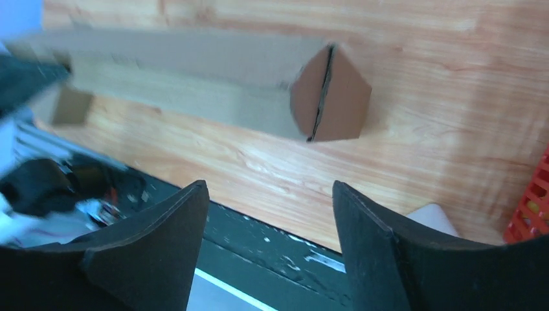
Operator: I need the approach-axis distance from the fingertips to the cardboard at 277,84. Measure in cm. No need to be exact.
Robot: approximately 4 cm
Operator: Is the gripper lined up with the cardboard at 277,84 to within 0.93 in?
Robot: no
